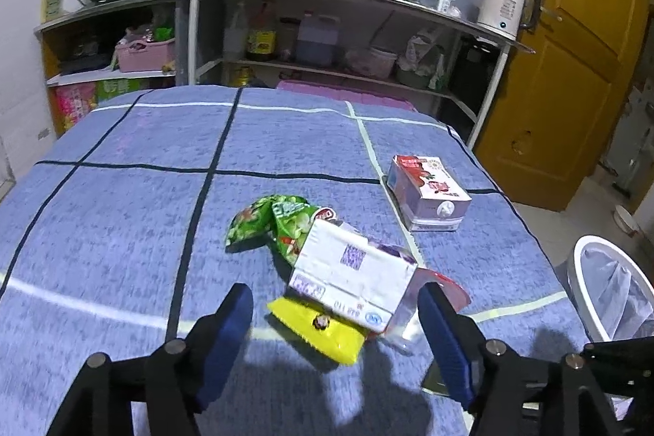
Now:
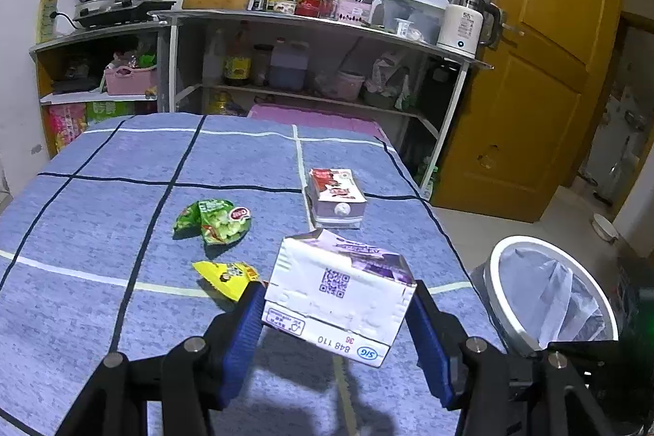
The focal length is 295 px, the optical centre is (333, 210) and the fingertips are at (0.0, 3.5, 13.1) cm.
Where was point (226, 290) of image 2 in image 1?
[323, 342]
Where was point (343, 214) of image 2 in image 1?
[446, 215]
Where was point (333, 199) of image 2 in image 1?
[436, 196]
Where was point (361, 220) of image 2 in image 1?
[460, 220]
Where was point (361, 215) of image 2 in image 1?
[462, 215]
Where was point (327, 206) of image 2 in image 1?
[429, 205]
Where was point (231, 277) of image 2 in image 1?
[330, 323]
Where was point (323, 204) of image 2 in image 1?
[425, 202]
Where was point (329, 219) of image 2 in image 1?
[428, 221]
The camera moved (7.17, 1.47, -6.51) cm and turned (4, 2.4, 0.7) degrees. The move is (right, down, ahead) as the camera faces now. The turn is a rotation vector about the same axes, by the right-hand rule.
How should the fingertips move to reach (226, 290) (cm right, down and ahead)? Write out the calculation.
In image 1: (323, 342)
Lens distortion: too large to triangulate
Depth by eye ≈ 18.8 cm
Right of the camera ≈ -7.4 cm
Down from the camera ≈ 5.5 cm
Offset = (right, down, depth) − fingertips = (-7.4, 5.5, 18.8) − (0.0, 3.5, 13.1) = (-7.4, 2.0, 5.7) cm
Between the fingers? no
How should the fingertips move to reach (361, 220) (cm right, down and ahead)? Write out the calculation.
In image 1: (460, 220)
Lens distortion: too large to triangulate
Depth by eye ≈ 30.9 cm
Right of the camera = (x − centre x) × depth ÷ focal length = (361 − 333) × 30.9 ÷ 295 = 2.9 cm
Down from the camera = (y − centre y) × depth ÷ focal length = (220 − 210) × 30.9 ÷ 295 = 1.0 cm
Offset = (right, down, depth) − fingertips = (2.9, 1.0, 30.9) − (0.0, 3.5, 13.1) = (2.9, -2.5, 17.8) cm
Between the fingers? no
